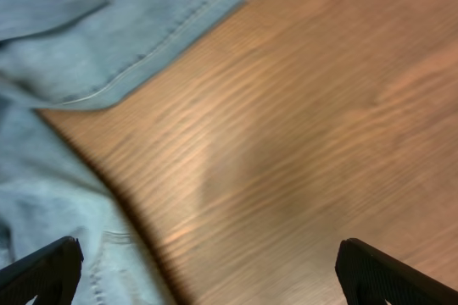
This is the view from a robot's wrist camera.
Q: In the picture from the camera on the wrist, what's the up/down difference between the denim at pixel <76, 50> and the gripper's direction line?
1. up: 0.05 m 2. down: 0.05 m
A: 1
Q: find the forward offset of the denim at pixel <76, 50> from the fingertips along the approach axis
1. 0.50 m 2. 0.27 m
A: 2
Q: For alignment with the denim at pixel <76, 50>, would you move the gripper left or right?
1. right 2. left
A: 2
